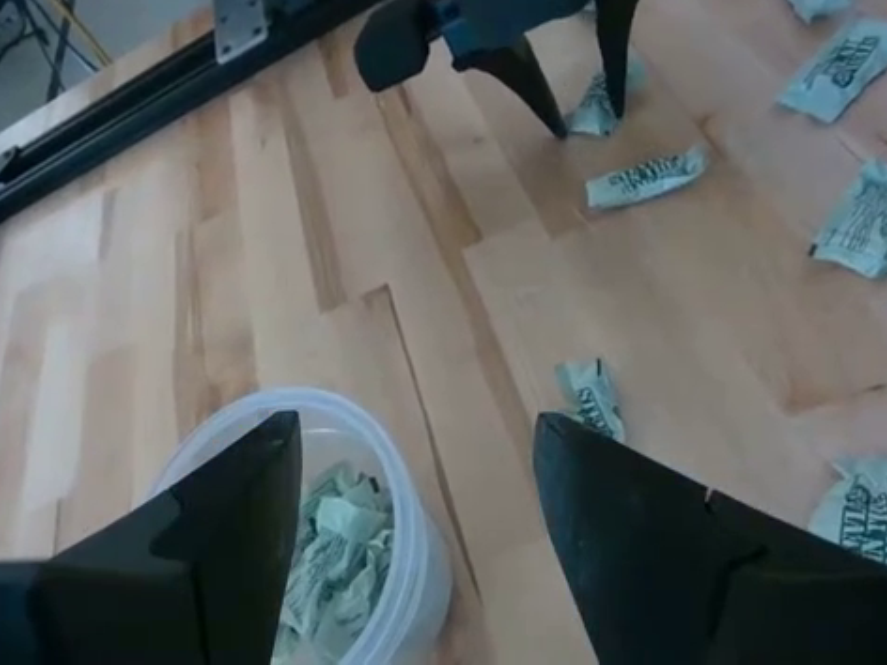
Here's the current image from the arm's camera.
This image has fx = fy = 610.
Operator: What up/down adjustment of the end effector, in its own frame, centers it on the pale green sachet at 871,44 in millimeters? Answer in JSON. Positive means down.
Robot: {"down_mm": -85}
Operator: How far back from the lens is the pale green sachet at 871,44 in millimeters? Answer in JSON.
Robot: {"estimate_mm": 277}
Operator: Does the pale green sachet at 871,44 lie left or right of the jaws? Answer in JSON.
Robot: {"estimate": "right"}
